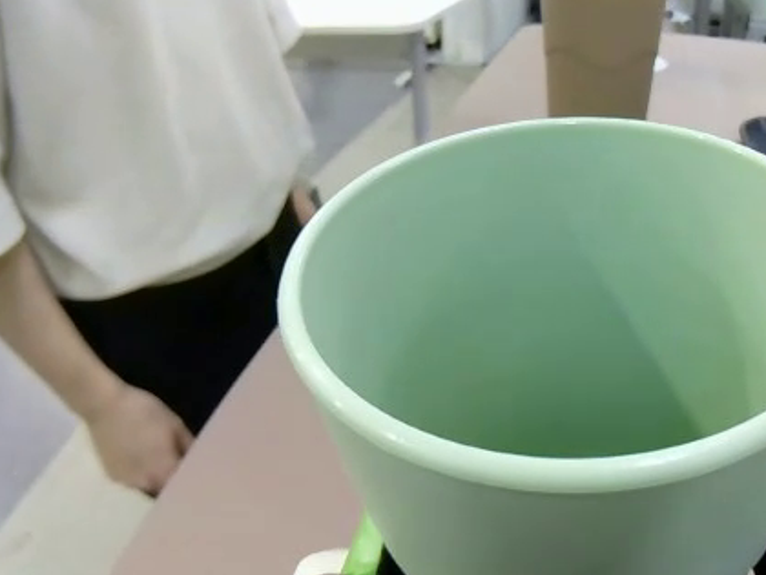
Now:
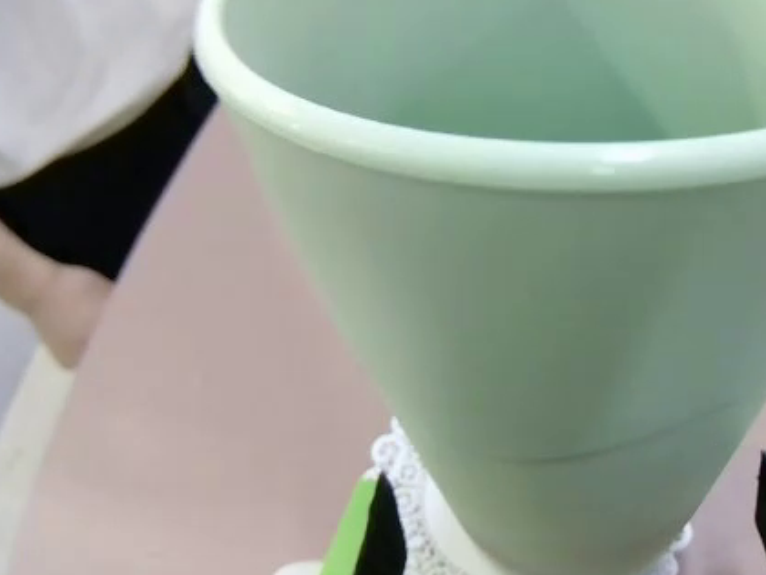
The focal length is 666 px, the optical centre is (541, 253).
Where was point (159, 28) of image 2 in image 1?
[255, 185]
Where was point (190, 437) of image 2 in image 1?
[268, 572]
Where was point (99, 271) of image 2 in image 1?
[163, 397]
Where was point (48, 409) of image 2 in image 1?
[66, 504]
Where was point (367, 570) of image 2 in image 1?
on the gripper
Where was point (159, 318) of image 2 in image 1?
[247, 464]
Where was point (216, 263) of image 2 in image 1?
[303, 427]
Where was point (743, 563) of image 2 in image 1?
out of view
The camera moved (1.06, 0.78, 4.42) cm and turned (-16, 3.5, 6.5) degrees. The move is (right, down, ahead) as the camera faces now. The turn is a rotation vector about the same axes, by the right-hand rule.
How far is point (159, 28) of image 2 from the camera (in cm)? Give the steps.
Same point in image 1: (255, 185)
Lens distortion: too large to triangulate
Depth by eye ≈ 46.2 cm
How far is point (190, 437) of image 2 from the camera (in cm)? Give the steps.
Same point in image 1: (268, 572)
Lens distortion: too large to triangulate
Depth by eye ≈ 20.0 cm
